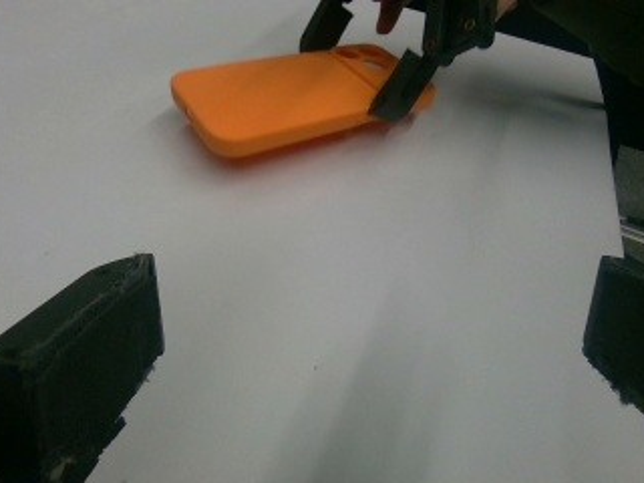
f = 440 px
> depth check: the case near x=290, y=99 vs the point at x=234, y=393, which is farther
the case near x=290, y=99
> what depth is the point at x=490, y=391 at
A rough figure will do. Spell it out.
one hundred seventy-four millimetres
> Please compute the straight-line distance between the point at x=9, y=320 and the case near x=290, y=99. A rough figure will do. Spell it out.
one hundred sixty-eight millimetres
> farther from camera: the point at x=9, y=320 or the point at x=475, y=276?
the point at x=475, y=276
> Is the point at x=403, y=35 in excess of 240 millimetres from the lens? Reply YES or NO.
YES
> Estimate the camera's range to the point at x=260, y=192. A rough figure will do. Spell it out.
two hundred thirty-four millimetres
